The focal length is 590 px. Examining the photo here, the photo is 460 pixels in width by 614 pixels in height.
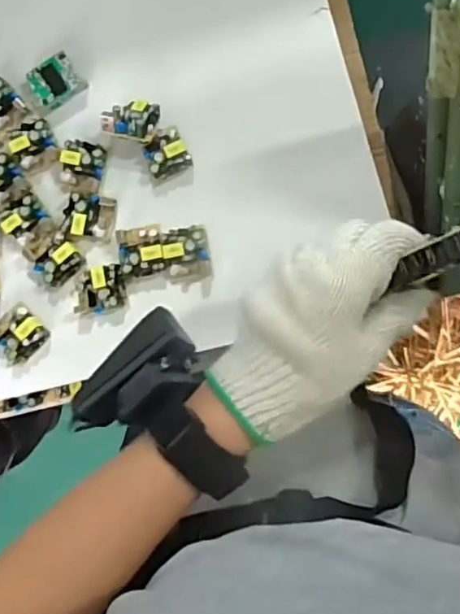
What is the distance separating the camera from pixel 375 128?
18.02 inches

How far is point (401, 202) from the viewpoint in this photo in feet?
1.538

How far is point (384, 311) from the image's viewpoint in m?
0.331

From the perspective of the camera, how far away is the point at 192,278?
0.459 metres

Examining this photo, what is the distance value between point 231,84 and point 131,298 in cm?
18.9

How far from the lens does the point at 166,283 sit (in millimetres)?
463

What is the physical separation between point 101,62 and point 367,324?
0.303 m

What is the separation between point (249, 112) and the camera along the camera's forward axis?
1.513ft

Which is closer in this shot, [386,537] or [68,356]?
[386,537]

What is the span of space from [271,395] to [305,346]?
31mm

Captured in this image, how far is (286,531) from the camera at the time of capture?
31.6 centimetres

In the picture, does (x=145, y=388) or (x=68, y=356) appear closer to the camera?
(x=145, y=388)

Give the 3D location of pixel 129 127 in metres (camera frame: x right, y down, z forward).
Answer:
(-0.076, -0.136, 0.431)

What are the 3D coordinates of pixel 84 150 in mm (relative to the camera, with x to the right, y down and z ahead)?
(-114, -123, 450)

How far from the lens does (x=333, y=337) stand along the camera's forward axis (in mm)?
312

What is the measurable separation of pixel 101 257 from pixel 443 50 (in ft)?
0.941

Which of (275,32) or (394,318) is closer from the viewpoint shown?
(394,318)

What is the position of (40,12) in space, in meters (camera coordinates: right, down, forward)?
(-0.159, -0.244, 0.458)

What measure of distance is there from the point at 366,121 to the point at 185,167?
148 millimetres

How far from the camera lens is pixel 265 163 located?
1.533 ft

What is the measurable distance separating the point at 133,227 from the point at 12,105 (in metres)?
0.137
